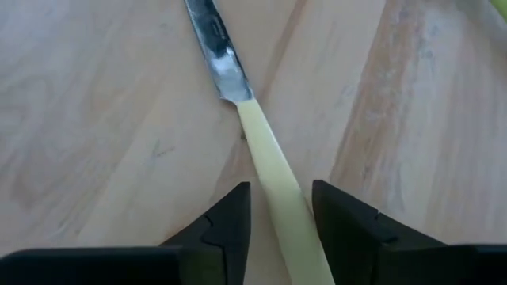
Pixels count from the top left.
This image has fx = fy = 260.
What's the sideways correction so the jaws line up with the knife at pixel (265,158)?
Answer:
0.005 m left.
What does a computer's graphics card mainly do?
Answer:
Renders images for the display
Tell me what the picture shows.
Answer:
A knife with a pale yellow handle lies on a wooden surface, with two black gripper fingers near the handle.
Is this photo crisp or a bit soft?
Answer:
A bit soft
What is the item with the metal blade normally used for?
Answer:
Cutting or spreading food
